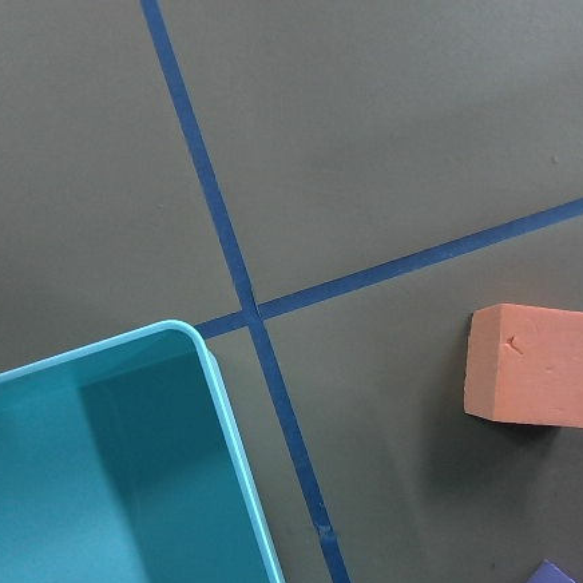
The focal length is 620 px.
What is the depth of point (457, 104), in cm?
38.6
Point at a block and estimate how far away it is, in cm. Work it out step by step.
Location: (539, 361)
Opposite edges: (536, 423), (546, 307)
Span in pixels = sqrt((546 - 536)^2 + (423 - 307)^2) = 116 px
Physical span: about 6.0 cm
Distance from the camera = focal length * physical span / span in pixels = 620 * 6.0 / 116 = 32.1 cm
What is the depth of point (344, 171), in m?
0.379
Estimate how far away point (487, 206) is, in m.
0.383
